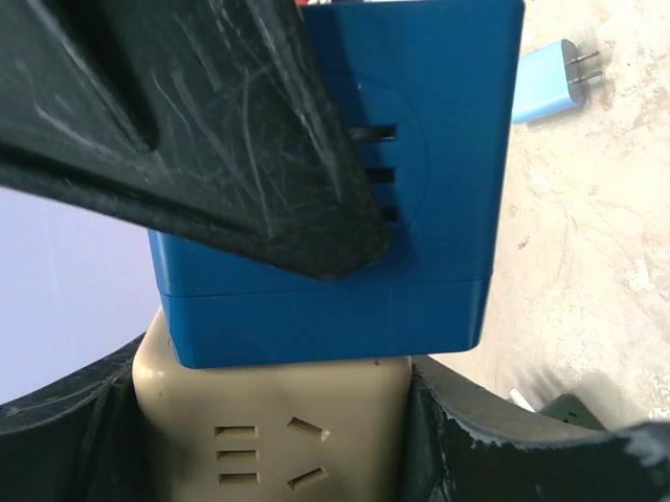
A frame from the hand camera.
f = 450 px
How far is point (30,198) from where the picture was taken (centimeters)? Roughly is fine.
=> 61 cm.
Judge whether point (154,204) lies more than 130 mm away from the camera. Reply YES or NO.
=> NO.
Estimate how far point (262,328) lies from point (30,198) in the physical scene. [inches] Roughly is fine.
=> 27 in.
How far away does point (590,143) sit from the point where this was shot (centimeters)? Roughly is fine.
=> 31 cm.
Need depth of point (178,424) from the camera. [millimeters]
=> 86 mm.
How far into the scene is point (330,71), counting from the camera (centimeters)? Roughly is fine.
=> 7 cm.
